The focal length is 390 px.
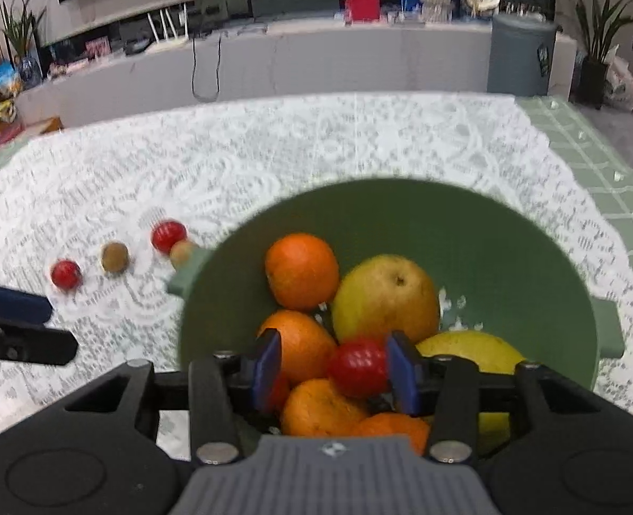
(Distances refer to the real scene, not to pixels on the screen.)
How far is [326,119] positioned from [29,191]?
1.472 ft

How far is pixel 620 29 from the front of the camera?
4.331ft

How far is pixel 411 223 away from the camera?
24.5 cm

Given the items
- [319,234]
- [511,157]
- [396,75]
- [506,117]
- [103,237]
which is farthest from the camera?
[396,75]

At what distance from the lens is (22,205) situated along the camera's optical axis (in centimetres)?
44.7

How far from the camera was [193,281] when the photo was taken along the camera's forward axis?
0.192 meters

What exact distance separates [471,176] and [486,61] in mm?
1320

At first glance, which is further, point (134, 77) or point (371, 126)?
point (134, 77)

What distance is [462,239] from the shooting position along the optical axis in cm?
23.4

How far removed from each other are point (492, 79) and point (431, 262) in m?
1.404

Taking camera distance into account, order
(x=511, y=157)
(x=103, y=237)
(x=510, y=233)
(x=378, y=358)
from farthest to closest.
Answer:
(x=511, y=157) > (x=103, y=237) > (x=510, y=233) > (x=378, y=358)

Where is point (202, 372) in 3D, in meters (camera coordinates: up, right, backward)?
(-0.027, -0.027, -0.088)

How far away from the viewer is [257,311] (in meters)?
0.233

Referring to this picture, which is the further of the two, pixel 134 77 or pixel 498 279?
pixel 134 77

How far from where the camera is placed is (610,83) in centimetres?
134.4

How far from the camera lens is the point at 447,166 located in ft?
1.284

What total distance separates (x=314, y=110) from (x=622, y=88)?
5.750 feet

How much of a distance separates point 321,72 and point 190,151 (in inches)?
47.16

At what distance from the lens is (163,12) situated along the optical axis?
1.502m

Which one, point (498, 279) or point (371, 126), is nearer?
point (498, 279)

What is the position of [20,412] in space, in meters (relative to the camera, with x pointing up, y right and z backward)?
(-0.120, -0.227, -0.224)

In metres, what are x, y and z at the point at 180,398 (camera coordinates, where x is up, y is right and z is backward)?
(-0.034, -0.033, -0.088)

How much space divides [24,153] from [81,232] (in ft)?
1.368
